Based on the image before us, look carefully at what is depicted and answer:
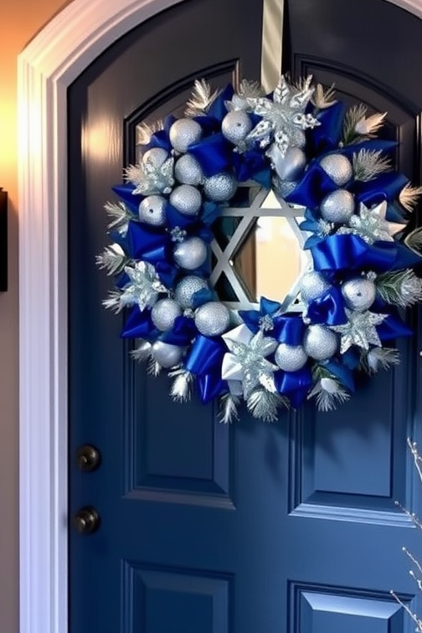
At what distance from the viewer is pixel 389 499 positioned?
281 centimetres

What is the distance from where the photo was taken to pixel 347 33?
279 cm

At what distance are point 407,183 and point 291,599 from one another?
3.07 feet

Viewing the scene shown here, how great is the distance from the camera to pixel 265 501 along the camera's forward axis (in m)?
2.92

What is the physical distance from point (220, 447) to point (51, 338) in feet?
1.51

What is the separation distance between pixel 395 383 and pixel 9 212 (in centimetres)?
98

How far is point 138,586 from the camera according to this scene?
3065mm

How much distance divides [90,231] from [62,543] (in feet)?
2.37

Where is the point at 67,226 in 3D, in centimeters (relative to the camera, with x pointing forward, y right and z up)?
(309, -33, 20)

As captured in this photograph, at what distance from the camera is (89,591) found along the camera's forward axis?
3117mm

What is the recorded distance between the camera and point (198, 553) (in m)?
3.00

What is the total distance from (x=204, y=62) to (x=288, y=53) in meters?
0.19

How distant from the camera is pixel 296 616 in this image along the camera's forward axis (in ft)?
9.54

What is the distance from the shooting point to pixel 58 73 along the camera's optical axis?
3028 mm

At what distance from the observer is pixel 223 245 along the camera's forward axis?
2.87 meters

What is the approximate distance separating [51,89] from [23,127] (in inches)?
4.2

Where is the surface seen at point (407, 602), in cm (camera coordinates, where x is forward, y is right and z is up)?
(279, 41, -60)

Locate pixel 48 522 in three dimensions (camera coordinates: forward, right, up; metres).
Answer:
(3.09, -0.37, -0.47)
